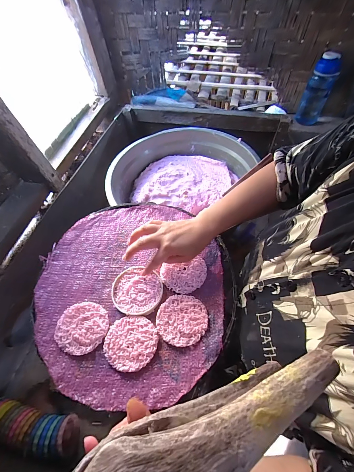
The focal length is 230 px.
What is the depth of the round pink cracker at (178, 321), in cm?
36.2
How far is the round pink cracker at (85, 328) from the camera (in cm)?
36.5
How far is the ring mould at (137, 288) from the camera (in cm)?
39.7
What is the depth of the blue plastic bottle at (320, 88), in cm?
72.5
